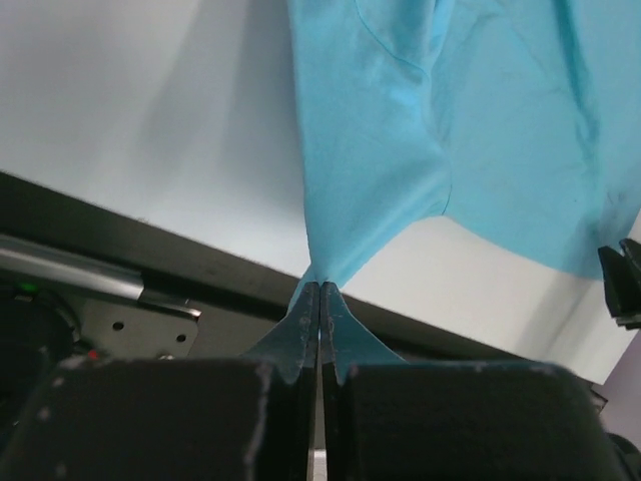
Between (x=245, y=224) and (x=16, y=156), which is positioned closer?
(x=16, y=156)

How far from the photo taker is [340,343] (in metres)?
0.086

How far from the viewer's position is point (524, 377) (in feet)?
0.109

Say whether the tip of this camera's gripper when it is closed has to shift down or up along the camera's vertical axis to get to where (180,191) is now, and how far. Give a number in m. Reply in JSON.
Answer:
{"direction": "up", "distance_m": 0.050}

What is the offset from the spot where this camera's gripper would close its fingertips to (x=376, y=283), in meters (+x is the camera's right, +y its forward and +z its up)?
(0.048, 0.198, -0.017)

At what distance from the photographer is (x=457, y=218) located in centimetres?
36.2

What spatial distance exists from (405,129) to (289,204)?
101mm

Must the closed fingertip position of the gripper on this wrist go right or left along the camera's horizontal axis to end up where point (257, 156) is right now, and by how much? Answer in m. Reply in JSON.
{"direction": "left", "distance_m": 0.041}

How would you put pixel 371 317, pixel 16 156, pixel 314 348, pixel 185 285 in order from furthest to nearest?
1. pixel 371 317
2. pixel 185 285
3. pixel 16 156
4. pixel 314 348

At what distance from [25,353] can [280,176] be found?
17.1cm

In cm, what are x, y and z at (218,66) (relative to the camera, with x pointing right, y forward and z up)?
(-6.0, 22.3, 10.2)

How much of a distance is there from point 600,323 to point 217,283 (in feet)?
2.010

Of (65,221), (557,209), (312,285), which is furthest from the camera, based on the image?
(557,209)

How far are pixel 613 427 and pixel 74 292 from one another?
919 millimetres

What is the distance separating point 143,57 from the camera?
0.205 metres

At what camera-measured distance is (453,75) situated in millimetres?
305

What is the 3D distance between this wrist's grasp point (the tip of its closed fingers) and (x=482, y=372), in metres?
0.117

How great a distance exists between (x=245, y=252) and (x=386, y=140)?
0.416ft

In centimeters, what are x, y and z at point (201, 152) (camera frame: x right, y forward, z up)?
(-7.4, 23.7, 5.5)

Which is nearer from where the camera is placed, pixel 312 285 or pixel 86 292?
pixel 312 285

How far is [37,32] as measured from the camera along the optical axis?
7.17 inches

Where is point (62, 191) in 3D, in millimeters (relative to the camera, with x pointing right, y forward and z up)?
(-142, 211, 28)

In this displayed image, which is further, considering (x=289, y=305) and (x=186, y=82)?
(x=289, y=305)

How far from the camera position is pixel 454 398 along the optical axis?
3.2 cm

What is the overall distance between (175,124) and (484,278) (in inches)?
13.44

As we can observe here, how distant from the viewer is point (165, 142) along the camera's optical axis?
0.225 metres

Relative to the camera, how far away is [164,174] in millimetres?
232
